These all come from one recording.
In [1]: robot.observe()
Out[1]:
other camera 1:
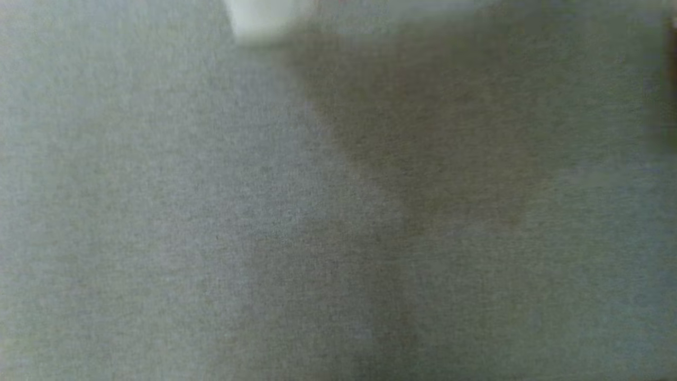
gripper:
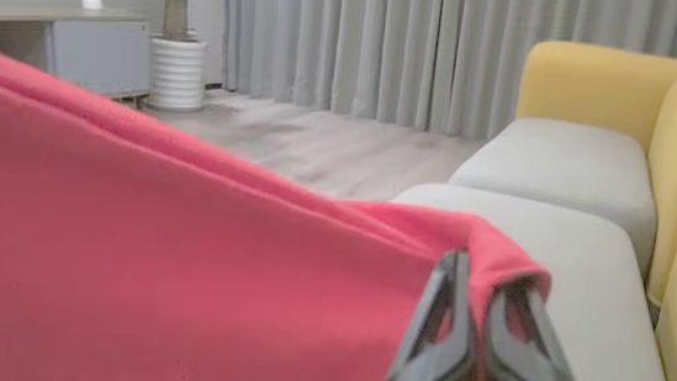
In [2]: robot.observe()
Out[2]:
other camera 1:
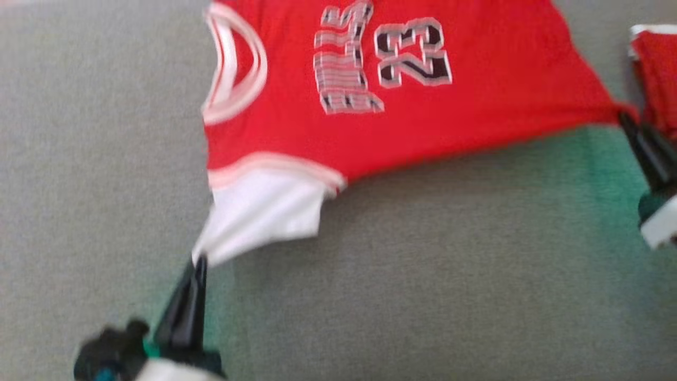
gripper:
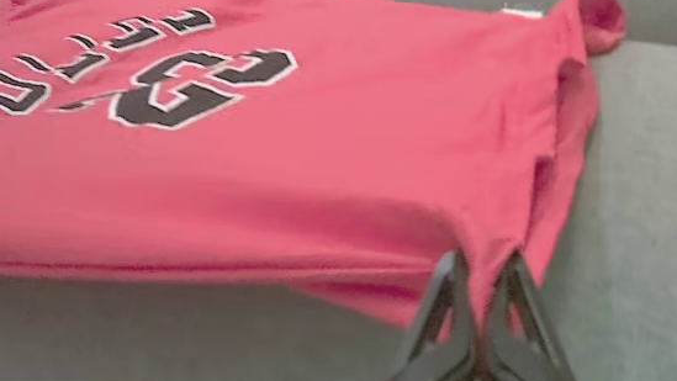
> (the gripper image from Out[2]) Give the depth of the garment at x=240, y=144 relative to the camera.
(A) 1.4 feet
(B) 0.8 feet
B
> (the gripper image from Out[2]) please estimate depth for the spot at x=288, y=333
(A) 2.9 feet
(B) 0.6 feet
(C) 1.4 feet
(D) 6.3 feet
B
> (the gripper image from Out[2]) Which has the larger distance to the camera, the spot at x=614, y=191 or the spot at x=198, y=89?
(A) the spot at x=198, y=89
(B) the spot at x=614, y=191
A
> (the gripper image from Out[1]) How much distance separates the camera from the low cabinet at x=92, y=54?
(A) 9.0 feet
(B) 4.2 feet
A
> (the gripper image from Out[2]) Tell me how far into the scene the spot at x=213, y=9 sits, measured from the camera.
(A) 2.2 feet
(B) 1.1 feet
B
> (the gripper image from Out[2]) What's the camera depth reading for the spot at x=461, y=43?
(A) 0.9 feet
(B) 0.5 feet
A
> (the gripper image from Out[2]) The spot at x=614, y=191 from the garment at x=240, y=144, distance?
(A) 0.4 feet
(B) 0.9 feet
A
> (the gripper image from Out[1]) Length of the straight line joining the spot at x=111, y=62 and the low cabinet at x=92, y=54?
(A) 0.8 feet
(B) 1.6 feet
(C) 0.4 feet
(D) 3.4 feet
C
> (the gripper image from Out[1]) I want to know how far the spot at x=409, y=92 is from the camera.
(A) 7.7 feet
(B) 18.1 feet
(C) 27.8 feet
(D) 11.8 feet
D
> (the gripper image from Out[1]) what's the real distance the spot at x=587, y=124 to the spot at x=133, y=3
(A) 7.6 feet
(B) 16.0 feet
A
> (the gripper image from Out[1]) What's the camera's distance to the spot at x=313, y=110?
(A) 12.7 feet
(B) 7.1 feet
A
